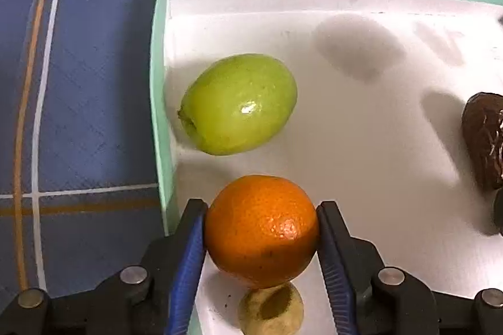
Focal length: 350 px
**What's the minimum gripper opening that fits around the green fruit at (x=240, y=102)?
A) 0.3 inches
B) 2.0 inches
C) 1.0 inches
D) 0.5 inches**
B

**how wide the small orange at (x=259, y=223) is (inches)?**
1.4 inches

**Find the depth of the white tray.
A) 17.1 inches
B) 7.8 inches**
B

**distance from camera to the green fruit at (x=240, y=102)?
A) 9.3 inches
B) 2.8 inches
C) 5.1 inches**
C

